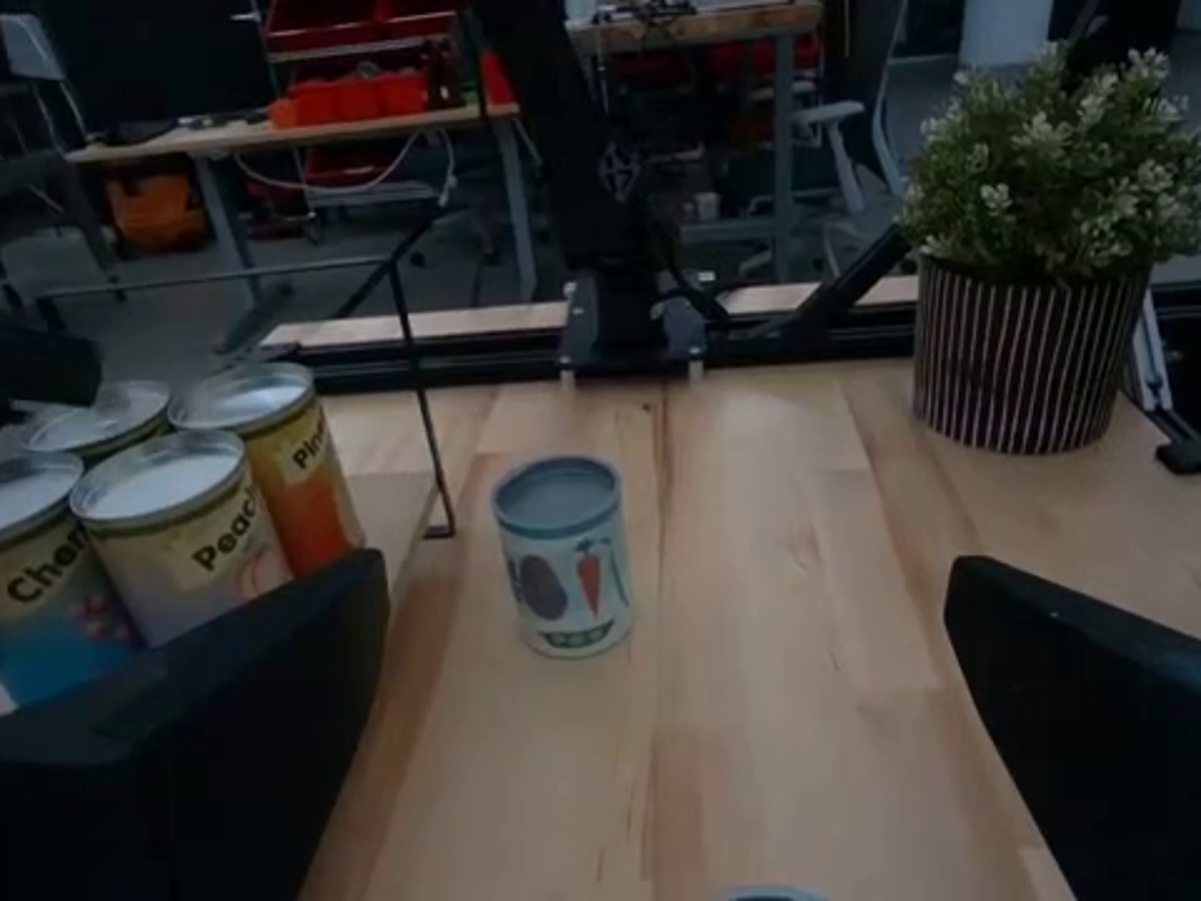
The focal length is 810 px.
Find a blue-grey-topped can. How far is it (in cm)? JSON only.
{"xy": [554, 499], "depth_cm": 40.4}
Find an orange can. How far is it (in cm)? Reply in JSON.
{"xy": [253, 401], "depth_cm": 37.7}
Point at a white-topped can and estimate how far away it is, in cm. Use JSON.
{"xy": [166, 504], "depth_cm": 30.6}
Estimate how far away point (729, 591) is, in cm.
45.4
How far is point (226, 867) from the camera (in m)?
0.07
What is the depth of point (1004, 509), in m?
0.50
